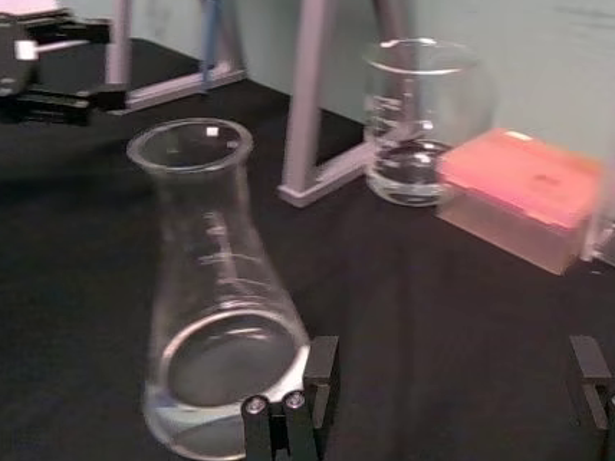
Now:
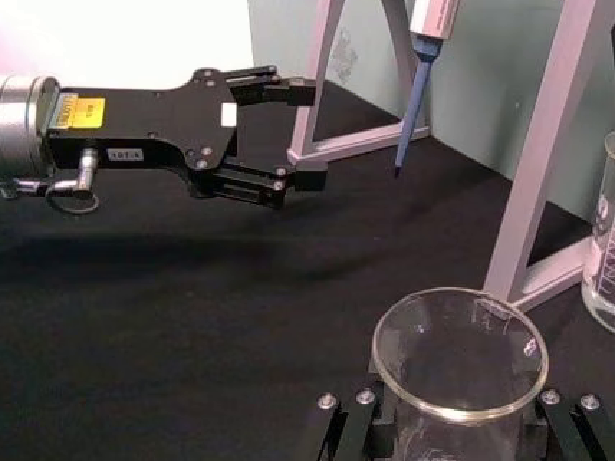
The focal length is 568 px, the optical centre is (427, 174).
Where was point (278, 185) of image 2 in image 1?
[81, 104]
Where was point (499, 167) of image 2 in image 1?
hidden
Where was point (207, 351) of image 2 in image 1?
[38, 258]
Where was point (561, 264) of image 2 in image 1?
[349, 160]
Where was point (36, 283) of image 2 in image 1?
out of view
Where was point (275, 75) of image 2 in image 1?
[70, 16]
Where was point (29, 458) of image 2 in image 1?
out of view
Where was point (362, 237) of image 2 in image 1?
hidden
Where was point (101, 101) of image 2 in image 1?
out of view
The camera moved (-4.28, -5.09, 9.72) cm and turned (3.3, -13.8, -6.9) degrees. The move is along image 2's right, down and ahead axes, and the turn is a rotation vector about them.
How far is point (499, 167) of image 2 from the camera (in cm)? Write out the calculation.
Match in image 1: hidden, so can't triangulate
Estimated depth: about 57.9 cm
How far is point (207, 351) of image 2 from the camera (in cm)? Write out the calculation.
Match in image 1: (38, 258)
Lens distortion: small
Without the rotation = (38, 258) rotated by (-3.3, 13.8, 6.9) degrees = (203, 245)
Disparity in y = 245 - 351 = -106 px
Pixels from centre = 245 - 174 = 71 px
Depth = (focal length * move down - pixels from centre * move ahead) / disparity = (568 * (-5.09) - 71 * 9.72) / (-106) = (-2891.12 - 690.12) / (-106) = -3581.24 / (-106) = 33.8 cm
